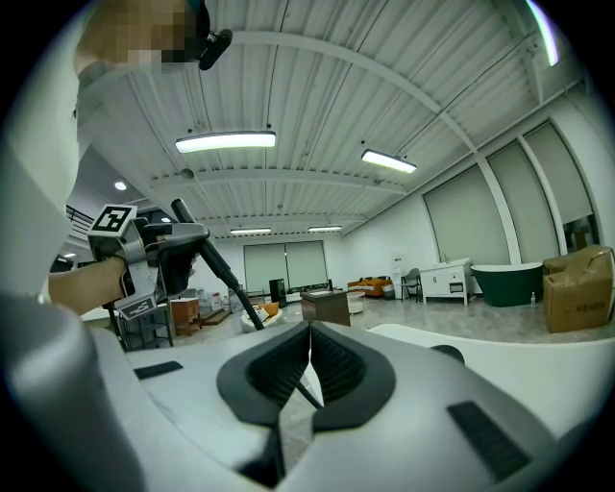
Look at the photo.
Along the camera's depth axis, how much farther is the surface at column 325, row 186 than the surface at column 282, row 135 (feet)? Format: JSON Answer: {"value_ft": 4.5}
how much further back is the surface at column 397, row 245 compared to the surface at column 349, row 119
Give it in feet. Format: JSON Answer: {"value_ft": 8.0}
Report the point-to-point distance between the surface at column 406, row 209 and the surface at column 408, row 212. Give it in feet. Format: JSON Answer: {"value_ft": 0.4}
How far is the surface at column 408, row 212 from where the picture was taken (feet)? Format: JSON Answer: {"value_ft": 11.6}
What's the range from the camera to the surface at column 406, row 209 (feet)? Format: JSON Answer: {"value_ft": 11.8}
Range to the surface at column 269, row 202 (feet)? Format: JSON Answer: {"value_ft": 11.3}
